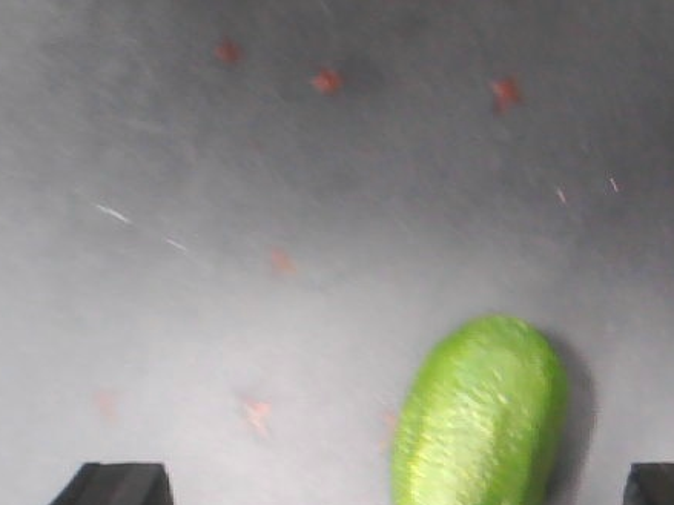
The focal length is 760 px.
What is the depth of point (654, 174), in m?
0.276
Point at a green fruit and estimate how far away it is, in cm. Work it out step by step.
Location: (481, 418)
Opposite edges: (398, 428), (551, 464)
Apparent span = sqrt((551 - 398)**2 + (464 - 428)**2) = 157 px
Actual span ~ 4.9 cm
Distance = focal length * actual span / apparent span = 760 * 4.9 / 157 = 23.7 cm
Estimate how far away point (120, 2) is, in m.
0.341
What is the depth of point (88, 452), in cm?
29.7
